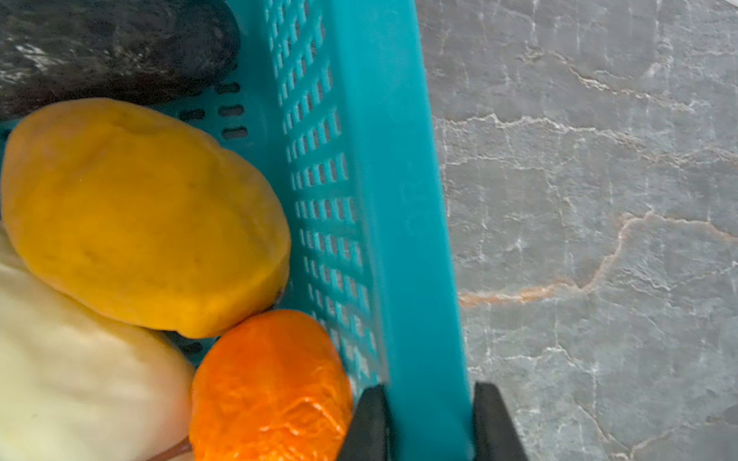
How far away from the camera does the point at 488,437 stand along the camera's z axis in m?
0.076

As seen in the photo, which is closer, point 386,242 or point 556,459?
point 386,242

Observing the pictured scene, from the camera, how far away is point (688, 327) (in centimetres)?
21.2

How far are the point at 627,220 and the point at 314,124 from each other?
0.601 ft

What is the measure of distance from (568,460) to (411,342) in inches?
7.49

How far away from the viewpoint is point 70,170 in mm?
120

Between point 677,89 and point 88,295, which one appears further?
point 677,89

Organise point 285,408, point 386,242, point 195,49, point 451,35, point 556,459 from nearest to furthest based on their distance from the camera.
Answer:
point 386,242, point 285,408, point 195,49, point 451,35, point 556,459

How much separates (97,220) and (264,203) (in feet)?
0.143

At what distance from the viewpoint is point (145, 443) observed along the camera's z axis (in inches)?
5.22

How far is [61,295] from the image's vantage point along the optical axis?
13.1cm

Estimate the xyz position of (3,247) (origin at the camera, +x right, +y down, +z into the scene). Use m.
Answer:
(-0.105, 0.003, 0.132)

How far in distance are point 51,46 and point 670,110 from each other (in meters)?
0.279

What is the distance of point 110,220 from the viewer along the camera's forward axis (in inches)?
4.72

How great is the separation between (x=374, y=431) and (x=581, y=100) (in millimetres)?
189

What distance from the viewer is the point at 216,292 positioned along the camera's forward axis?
0.418ft

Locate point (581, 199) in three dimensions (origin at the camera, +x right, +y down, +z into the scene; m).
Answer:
(0.115, -0.016, 0.198)

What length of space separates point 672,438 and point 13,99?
33.5 cm

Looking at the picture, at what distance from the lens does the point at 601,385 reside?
8.23 inches

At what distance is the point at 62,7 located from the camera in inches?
5.14

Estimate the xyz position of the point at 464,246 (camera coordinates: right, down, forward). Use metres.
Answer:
(0.049, 0.007, 0.194)

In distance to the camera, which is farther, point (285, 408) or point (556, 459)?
point (556, 459)

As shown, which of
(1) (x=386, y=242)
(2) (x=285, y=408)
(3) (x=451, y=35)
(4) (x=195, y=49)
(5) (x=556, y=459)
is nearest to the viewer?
(1) (x=386, y=242)
